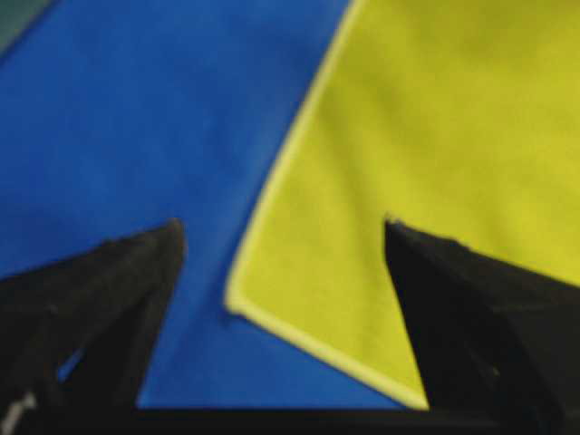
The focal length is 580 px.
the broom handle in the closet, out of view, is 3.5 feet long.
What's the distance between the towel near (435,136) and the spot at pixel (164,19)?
0.18 m
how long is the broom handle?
3.5 feet
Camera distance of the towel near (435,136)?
0.29 m
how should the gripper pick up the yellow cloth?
pinch it gently near the corner and lift slowly.
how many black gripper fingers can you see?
two
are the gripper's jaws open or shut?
open
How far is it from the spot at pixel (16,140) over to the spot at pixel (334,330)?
0.19 m
